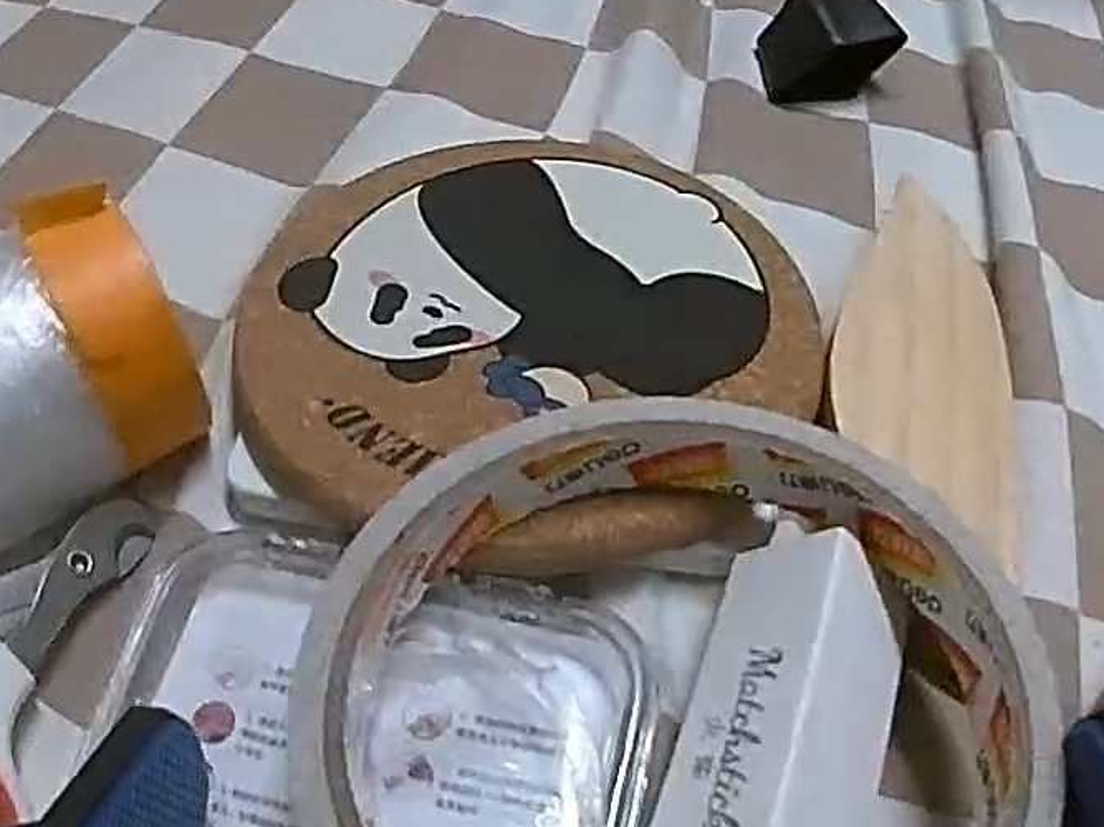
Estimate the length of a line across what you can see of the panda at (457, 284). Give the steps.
Actual size ≈ 8.3 cm
Edges: (278, 284), (763, 284)
Apparent size = 763 − 278 = 485 px
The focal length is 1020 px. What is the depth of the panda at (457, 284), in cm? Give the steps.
Distance from the camera = focal length × actual size ÷ apparent size = 1020 × 8.3 ÷ 485 = 17.5 cm
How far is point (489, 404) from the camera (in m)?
0.149
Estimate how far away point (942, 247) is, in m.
0.177
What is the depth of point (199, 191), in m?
0.197
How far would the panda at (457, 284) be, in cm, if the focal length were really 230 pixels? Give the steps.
Distance from the camera = focal length × actual size ÷ apparent size = 230 × 8.3 ÷ 485 = 3.9 cm
